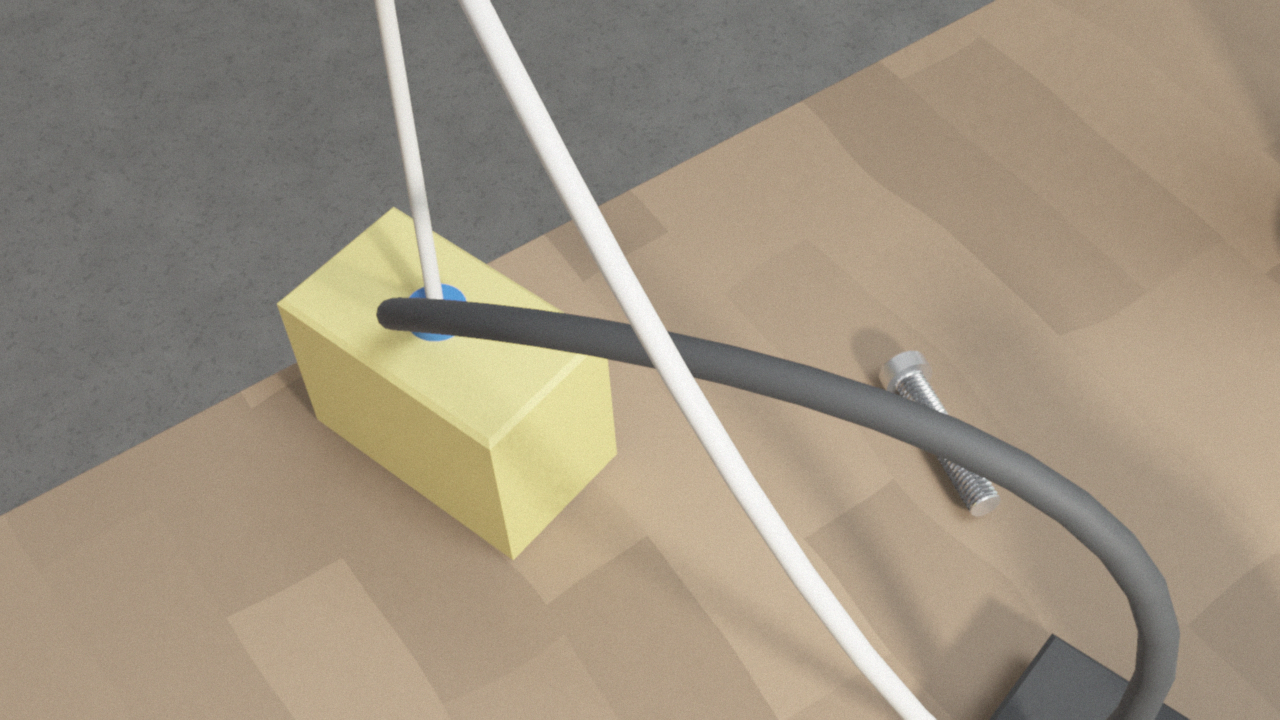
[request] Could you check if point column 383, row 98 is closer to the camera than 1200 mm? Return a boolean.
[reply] false
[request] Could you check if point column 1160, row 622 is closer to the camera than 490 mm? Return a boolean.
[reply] true
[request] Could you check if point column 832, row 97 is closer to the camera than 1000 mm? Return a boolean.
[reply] true
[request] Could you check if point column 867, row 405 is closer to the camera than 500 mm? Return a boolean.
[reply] true
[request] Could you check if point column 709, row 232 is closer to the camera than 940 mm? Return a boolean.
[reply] true
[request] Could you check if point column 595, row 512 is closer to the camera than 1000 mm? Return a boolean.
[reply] true
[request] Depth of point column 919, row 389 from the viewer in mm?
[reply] About 576 mm from the camera.
